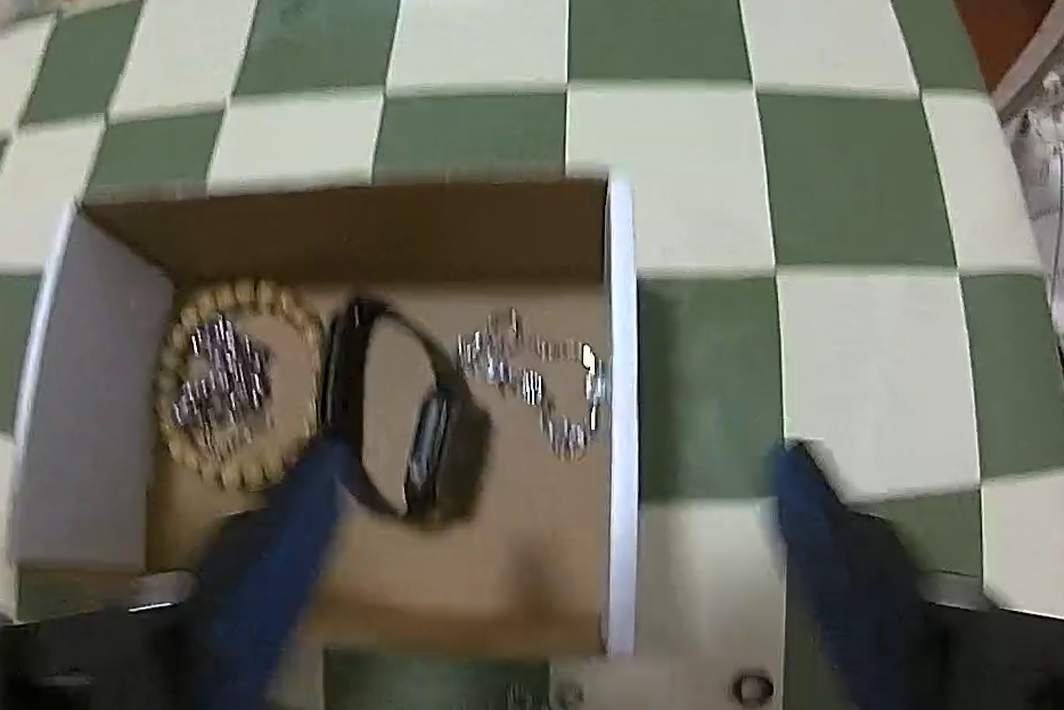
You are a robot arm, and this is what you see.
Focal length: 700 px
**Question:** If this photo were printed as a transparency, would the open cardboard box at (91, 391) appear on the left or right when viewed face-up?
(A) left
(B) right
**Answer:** A

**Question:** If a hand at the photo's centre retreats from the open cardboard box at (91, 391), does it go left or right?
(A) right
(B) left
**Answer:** A

